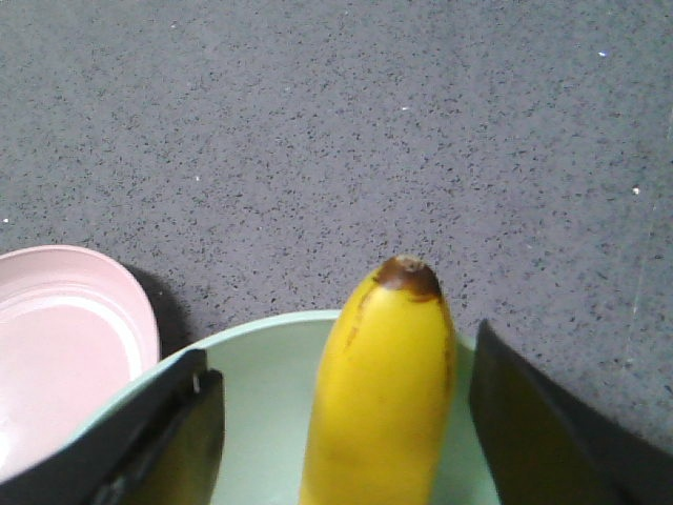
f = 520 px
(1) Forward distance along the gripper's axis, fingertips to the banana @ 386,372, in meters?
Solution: 0.010 meters or so.
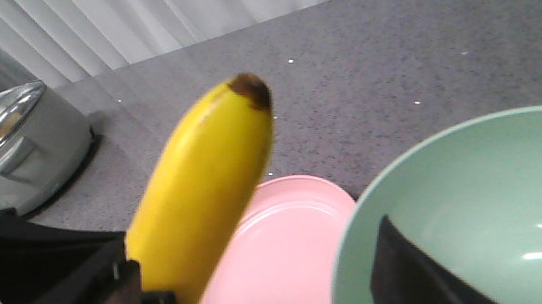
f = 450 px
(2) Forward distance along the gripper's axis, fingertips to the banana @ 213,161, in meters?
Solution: 0.048 meters or so.
